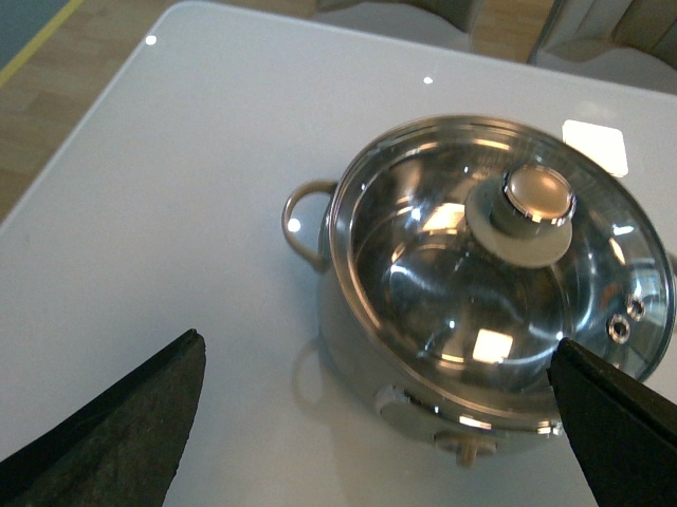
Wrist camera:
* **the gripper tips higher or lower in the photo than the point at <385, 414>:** higher
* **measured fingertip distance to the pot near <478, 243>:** 19.3 cm
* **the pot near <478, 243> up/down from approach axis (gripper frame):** 5.8 cm down
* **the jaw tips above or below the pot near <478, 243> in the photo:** below
